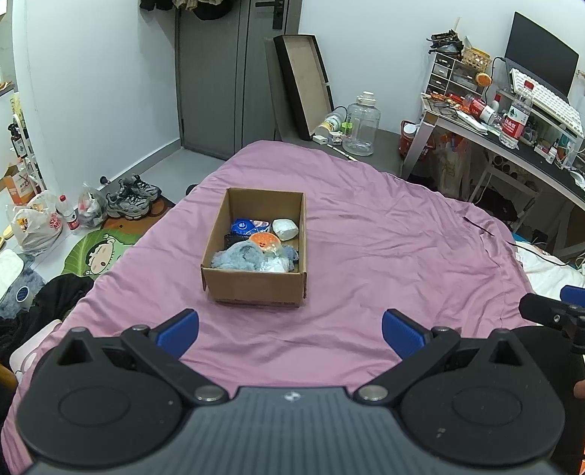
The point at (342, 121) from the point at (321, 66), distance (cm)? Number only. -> 29.7
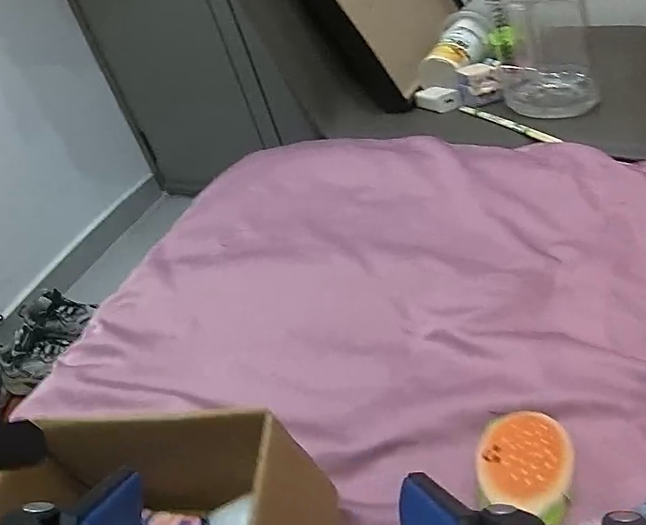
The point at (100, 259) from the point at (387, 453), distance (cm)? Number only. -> 134.3
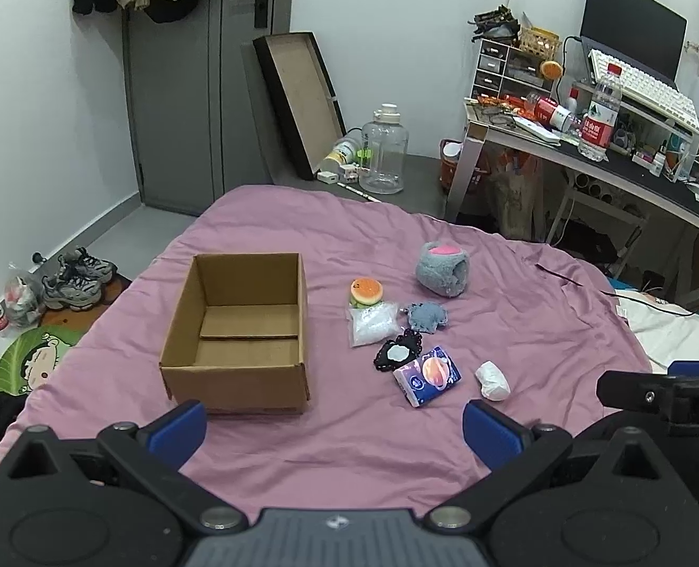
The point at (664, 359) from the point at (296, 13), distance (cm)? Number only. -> 136.9
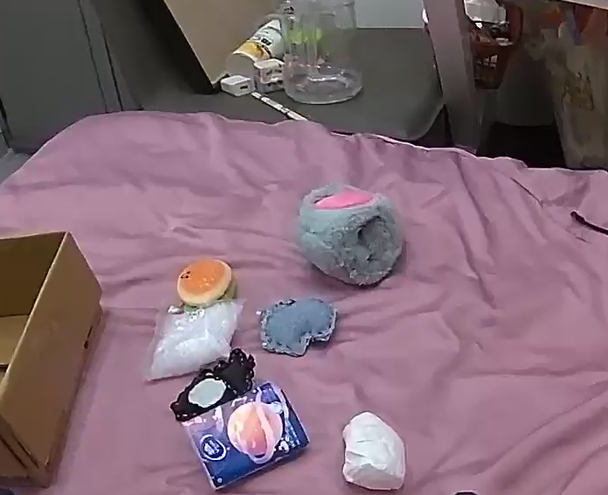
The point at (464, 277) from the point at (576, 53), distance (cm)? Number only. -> 55.4
